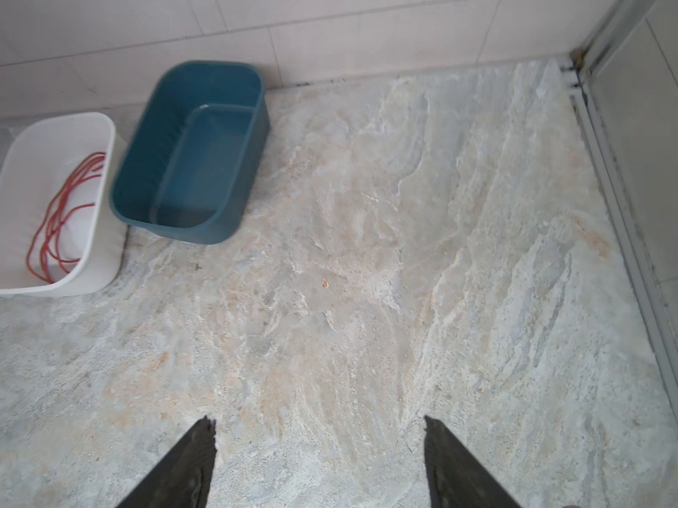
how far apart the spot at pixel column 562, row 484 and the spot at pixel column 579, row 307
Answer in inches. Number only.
6.6
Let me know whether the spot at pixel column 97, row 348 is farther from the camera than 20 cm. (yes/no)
Yes
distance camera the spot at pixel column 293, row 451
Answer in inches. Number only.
11.5
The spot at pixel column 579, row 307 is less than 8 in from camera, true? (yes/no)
No
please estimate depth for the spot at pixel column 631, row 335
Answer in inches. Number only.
12.6
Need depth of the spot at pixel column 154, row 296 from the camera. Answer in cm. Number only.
36.1
